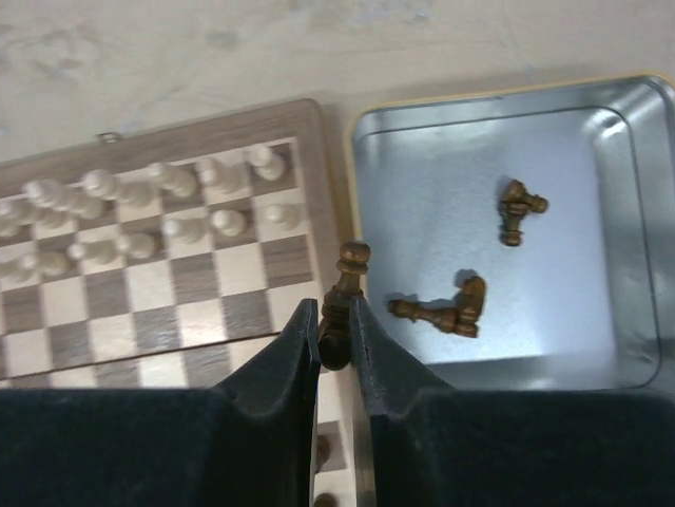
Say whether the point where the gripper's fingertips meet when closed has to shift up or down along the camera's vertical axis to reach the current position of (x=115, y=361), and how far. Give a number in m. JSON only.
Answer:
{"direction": "down", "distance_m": 0.053}

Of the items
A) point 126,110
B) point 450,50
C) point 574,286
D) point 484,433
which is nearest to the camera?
point 484,433

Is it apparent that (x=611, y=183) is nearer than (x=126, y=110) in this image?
Yes

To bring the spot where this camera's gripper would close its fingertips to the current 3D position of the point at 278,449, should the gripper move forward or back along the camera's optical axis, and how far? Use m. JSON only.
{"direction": "back", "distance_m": 0.100}

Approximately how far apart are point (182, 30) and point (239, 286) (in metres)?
0.194

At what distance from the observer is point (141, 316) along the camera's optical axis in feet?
0.971

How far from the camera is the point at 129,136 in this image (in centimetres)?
30.5

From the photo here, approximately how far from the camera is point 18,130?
0.341 m

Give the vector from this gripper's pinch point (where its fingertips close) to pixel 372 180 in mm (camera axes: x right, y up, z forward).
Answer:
(24, 66, 157)

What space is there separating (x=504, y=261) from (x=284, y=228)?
0.471ft

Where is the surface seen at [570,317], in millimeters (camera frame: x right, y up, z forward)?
(149, -41, 290)

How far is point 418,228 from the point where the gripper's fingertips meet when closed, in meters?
0.166

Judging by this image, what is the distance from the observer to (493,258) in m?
0.297

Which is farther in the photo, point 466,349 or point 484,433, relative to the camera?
point 466,349

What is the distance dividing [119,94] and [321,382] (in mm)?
251

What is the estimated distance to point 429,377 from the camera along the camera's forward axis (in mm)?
84

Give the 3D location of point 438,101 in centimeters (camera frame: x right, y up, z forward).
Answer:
(5.8, 8.7, 26.3)

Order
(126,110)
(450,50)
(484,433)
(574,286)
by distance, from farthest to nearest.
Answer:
(126,110)
(450,50)
(574,286)
(484,433)

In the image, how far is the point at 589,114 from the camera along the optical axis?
296 millimetres

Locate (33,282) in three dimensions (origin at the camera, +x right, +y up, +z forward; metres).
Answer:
(-0.204, -0.020, 0.305)

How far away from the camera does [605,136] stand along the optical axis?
29.5 centimetres

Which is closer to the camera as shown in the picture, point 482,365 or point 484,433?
point 484,433

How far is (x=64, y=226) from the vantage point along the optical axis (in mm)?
305

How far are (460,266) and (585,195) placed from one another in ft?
0.303

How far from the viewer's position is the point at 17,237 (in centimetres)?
30.9

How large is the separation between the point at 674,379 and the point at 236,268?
0.877 feet

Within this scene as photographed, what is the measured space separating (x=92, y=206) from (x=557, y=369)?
0.316 metres
